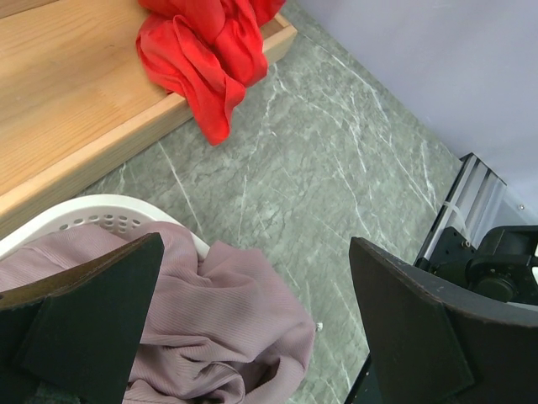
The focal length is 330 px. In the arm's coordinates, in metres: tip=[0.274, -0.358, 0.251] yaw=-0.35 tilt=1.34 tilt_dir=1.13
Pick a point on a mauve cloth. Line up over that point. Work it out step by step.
Mauve cloth: at (228, 329)
Going straight down, the gripper lands at: (210, 282)
Error right in the picture: about 0.012 m
Error up in the picture: about -0.031 m
Picture right, in the arm's axes = (cos(yaw), sin(yaw)) = (cos(-0.35), sin(-0.35)) = (0.939, -0.343)
Picture up, in the arm's axes = (-sin(yaw), cos(yaw)) = (0.343, 0.939)
Move = error right * picture right + error up * picture up = 0.012 * (0.939, -0.343) + (-0.031) * (0.343, 0.939) = (0.001, -0.033) m
Goal = tip + move = (0.274, -0.358) + (0.001, -0.033) = (0.275, -0.391) m
Distance to move = sqrt(0.001^2 + (-0.033)^2) = 0.033 m
Lined up to begin with (within 0.02 m)? 0.033 >= 0.02, so no
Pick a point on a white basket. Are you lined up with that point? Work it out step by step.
White basket: at (93, 211)
Going straight down, the gripper lands at: (210, 282)
Error right in the picture: about -0.094 m
Error up in the picture: about 0.062 m
Picture right, in the arm's axes = (cos(yaw), sin(yaw)) = (cos(-0.35), sin(-0.35)) = (0.939, -0.343)
Picture up, in the arm's axes = (-sin(yaw), cos(yaw)) = (0.343, 0.939)
Move = error right * picture right + error up * picture up = -0.094 * (0.939, -0.343) + 0.062 * (0.343, 0.939) = (-0.067, 0.090) m
Goal = tip + move = (0.274, -0.358) + (-0.067, 0.090) = (0.207, -0.268) m
Distance to move = sqrt((-0.067)^2 + 0.090^2) = 0.112 m
Lined up (within 0.02 m)? 0.112 >= 0.02, so no
